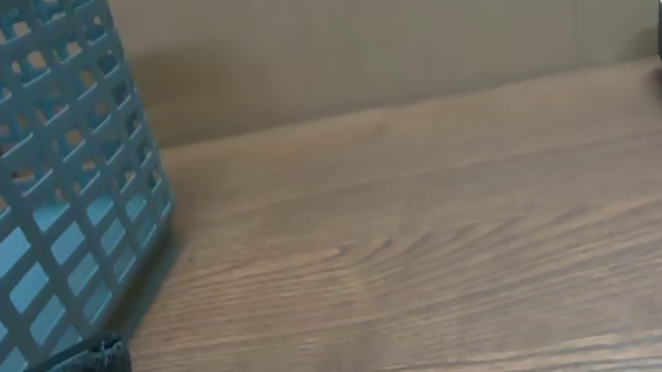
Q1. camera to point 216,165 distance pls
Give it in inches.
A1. Roughly 24 in from the viewpoint.

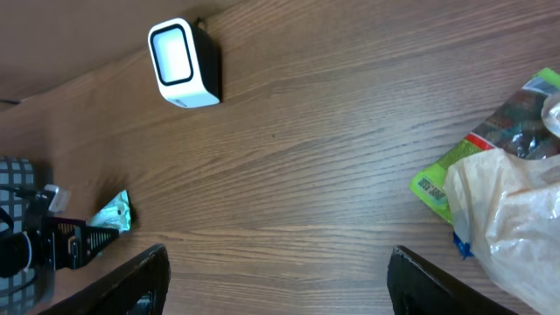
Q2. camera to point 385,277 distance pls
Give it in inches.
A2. Roughly 14 in from the viewpoint.

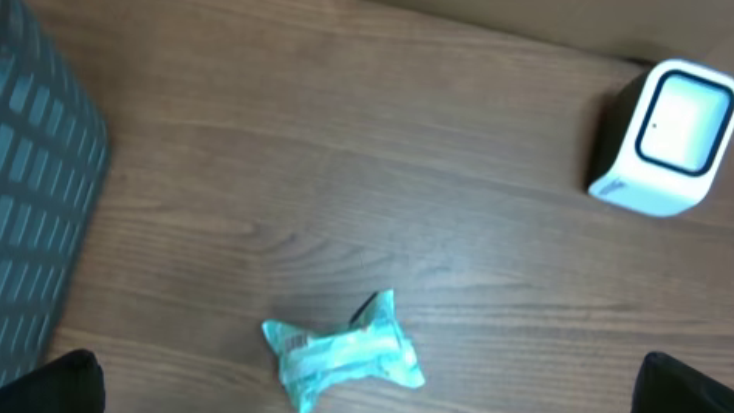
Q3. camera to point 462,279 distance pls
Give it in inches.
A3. Roughly 19 in from the viewpoint.

